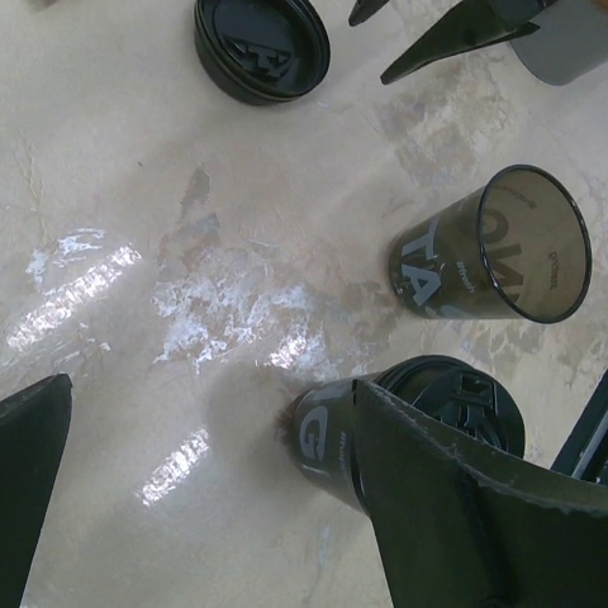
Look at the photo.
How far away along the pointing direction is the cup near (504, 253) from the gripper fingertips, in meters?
approx. 0.162 m
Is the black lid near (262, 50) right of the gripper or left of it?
right
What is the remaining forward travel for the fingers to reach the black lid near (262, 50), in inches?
approx. 9.7 in
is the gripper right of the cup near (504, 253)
no
